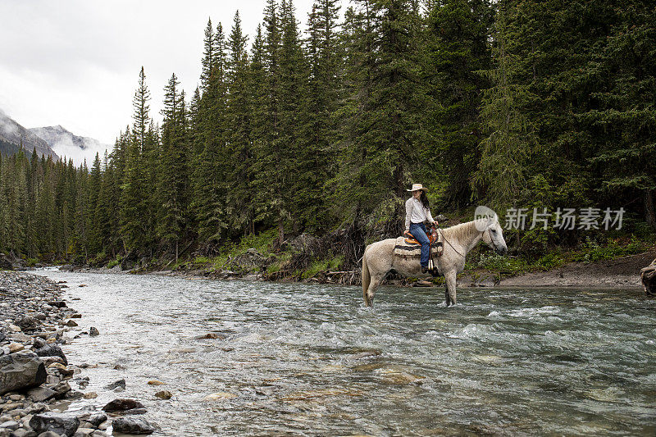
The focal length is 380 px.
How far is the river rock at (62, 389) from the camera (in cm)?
470.1
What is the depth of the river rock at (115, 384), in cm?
496.5
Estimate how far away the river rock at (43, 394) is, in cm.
448.8
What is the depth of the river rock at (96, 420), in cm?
378.9
